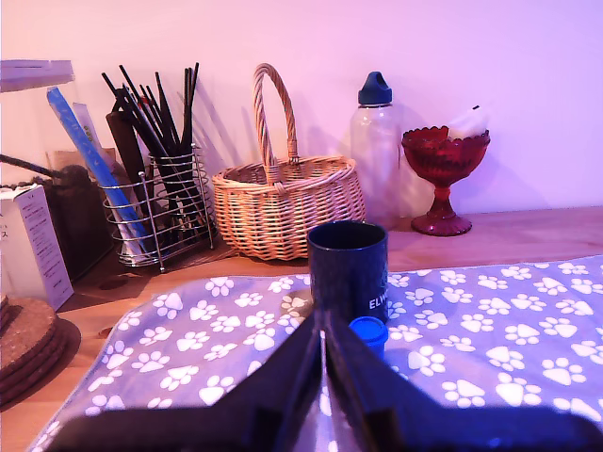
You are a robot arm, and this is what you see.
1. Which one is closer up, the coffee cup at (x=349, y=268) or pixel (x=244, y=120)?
the coffee cup at (x=349, y=268)
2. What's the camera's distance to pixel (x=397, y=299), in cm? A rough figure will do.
48 cm
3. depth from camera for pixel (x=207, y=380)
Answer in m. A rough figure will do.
0.37 m
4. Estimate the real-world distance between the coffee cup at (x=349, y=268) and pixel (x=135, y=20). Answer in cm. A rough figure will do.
53 cm
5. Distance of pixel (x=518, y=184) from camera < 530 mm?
no
